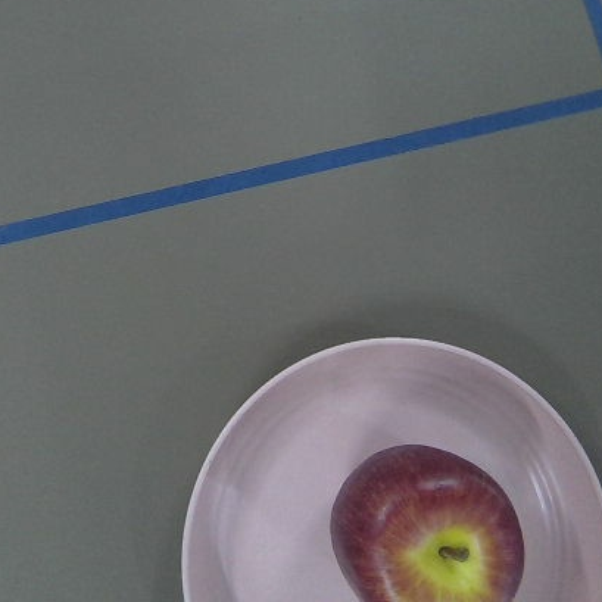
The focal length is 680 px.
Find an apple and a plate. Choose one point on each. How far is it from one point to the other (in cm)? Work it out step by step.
Apple: pixel (426, 529), depth ≈ 27.5 cm
Plate: pixel (356, 399), depth ≈ 34.7 cm
Offset in the image plane ≈ 4.0 cm
Depth offset = 34.7 − 27.5 = 7.2 cm
Total distance = √(offset in the image plane² + depth offset²) = √(4.0² + 7.2²) = 8.2 cm
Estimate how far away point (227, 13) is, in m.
0.380
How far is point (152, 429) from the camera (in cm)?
34.7
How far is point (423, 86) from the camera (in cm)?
37.7
